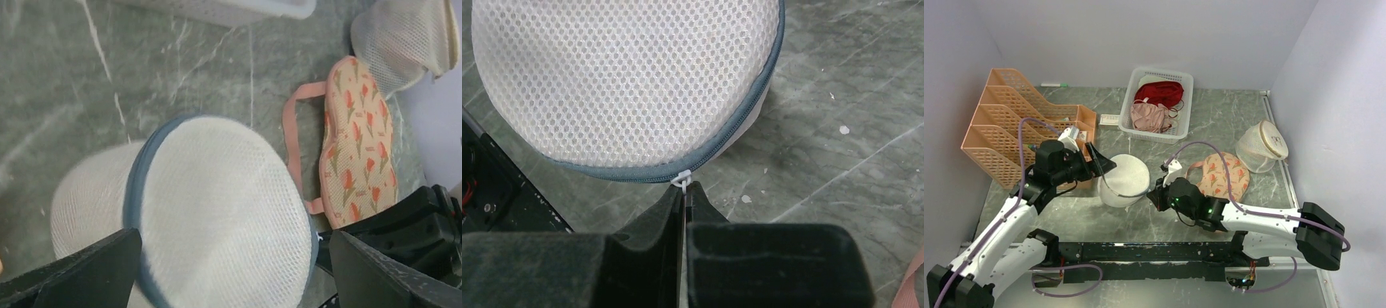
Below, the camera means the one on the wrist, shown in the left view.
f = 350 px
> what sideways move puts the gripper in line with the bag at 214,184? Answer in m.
Should be 0.016 meters left.
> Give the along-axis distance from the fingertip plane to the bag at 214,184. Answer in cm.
That'd be 6.1 centimeters.
